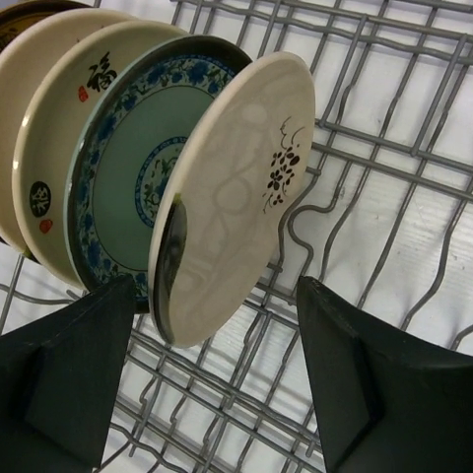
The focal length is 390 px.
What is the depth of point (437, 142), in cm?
22.6
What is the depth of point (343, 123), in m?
0.25
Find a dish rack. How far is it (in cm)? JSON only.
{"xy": [416, 219], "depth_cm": 23.2}
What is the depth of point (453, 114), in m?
0.22
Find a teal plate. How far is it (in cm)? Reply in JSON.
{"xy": [140, 125], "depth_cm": 17.8}
